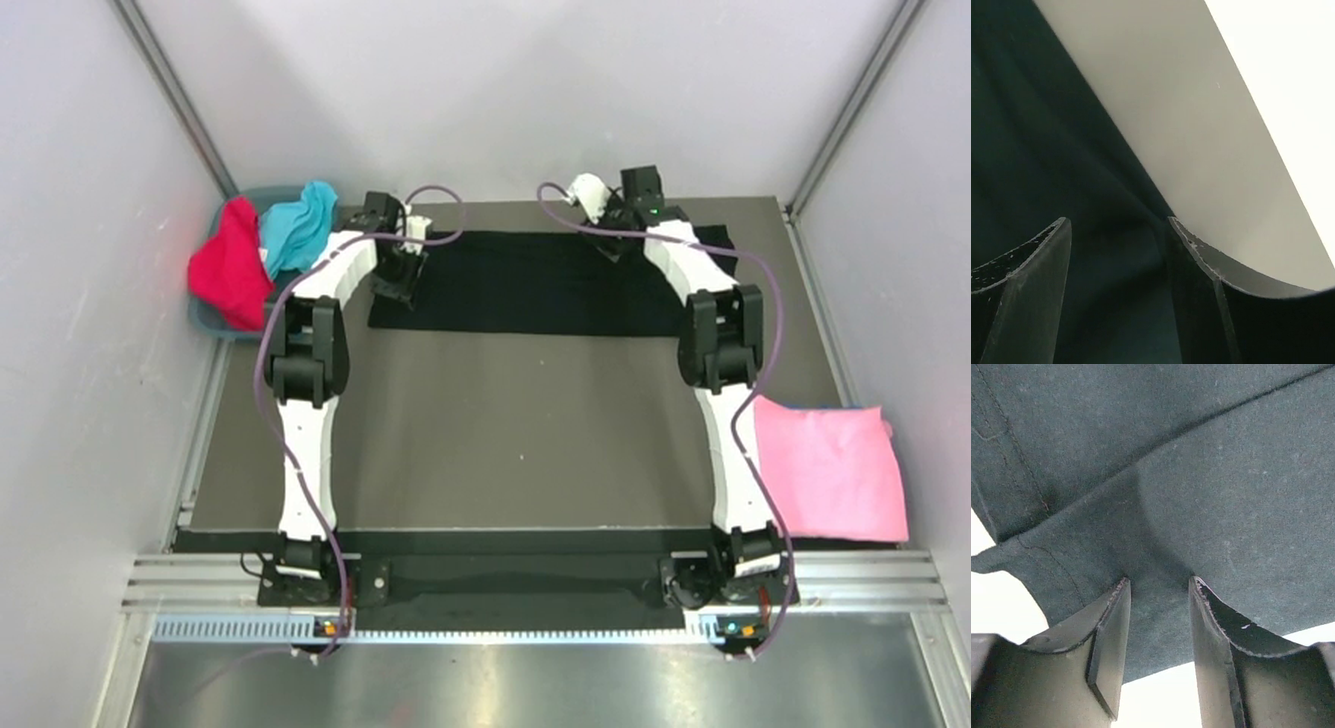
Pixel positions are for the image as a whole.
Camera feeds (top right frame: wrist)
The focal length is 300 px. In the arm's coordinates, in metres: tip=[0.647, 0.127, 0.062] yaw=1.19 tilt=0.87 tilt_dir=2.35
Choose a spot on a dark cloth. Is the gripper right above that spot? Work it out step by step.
Dark cloth: at (1118, 251)
Going straight down, the gripper lands at: (1099, 215)
Gap right in the picture ≈ 0.011 m
Gap up in the picture ≈ -0.022 m
Picture right, in the arm's axes = (cos(yaw), sin(yaw)) = (cos(1.19), sin(1.19)) = (0.372, 0.928)
Picture up, in the arm's axes = (-sin(yaw), cos(yaw)) = (-0.928, 0.372)
Move = gap right × picture right + gap up × picture up = 0.011 × (0.372, 0.928) + (-0.022) × (-0.928, 0.372) = (0.025, 0.002) m
Target = tip + move = (0.647, 0.127) + (0.025, 0.002) = (0.672, 0.129) m
Distance to move = √(0.025² + 0.002²) = 0.025 m
Lined up (within 0.02 m)? 0.025 ≥ 0.02, so no
